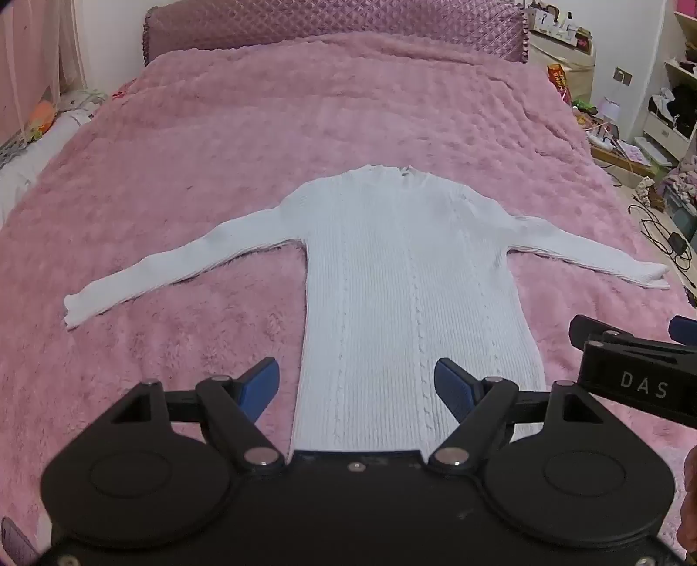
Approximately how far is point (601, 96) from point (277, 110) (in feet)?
7.065

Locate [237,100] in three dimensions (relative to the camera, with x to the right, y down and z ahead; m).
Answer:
(-0.450, -0.686, 1.016)

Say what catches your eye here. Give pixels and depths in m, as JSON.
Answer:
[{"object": "pink plush bedspread", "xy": [217, 152], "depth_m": 0.765}, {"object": "headboard", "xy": [329, 27], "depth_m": 1.247}]

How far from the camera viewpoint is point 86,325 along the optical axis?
0.392 meters

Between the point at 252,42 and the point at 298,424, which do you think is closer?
the point at 298,424

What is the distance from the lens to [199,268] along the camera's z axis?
48.9 centimetres

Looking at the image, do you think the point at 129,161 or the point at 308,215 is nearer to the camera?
the point at 308,215

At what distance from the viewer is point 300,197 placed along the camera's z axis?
2.024 feet

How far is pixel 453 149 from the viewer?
0.819 m

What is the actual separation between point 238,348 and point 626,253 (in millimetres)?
828

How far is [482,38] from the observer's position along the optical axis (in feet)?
4.036

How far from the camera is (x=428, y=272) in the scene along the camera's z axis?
50.4cm

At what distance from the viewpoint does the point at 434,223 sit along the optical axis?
0.592 metres

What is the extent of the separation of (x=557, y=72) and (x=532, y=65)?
0.458ft

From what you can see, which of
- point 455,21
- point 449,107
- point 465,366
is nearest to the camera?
point 465,366

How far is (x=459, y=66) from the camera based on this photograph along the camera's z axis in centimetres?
120.4

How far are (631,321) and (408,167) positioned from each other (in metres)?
0.597

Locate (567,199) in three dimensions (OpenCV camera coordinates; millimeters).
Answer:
(531, -215, 680)
